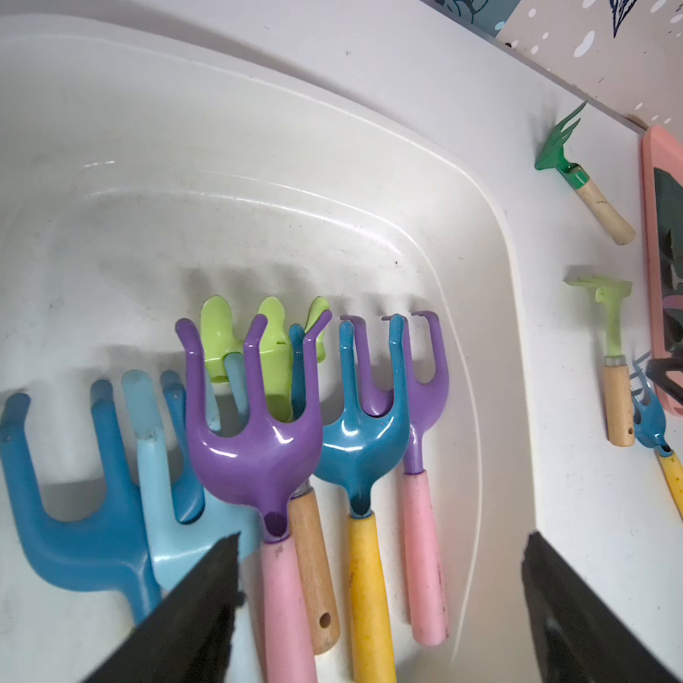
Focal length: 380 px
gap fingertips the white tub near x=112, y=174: 21.7cm
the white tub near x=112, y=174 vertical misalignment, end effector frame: 6.7cm up
